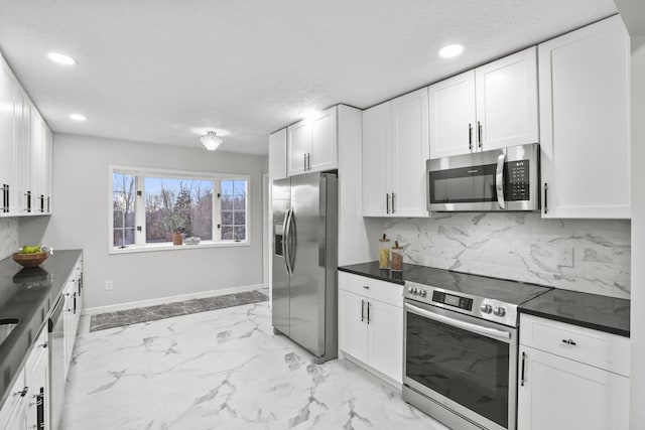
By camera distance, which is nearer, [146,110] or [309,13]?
[309,13]

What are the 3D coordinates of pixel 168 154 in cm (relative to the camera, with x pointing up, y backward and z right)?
(92, -500, -233)

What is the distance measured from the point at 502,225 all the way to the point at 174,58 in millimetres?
2638

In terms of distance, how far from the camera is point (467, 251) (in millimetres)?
2701

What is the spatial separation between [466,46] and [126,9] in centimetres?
196

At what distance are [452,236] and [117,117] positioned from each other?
11.9ft

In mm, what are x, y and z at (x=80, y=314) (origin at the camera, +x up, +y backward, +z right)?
(-1211, -3990, -2941)

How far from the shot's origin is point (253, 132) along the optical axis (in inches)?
166

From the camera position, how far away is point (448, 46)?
208 cm

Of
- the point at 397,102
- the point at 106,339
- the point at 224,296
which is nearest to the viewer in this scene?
the point at 397,102

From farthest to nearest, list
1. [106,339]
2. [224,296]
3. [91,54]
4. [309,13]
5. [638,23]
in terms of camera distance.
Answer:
[224,296] → [106,339] → [91,54] → [309,13] → [638,23]

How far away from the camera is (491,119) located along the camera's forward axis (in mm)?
2223

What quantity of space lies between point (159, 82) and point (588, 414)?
3418mm

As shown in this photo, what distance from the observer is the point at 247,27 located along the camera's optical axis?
1876 mm

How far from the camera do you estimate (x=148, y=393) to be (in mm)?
2537

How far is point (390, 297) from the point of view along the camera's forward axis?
8.36 feet

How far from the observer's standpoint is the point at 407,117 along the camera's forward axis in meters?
2.80

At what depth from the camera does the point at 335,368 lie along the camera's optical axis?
9.63ft

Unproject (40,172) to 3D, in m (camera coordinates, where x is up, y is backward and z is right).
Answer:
(0.43, -3.34, -2.86)

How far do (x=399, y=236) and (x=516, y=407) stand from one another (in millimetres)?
1732

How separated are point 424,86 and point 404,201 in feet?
3.14

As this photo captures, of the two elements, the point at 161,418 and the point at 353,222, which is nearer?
the point at 161,418
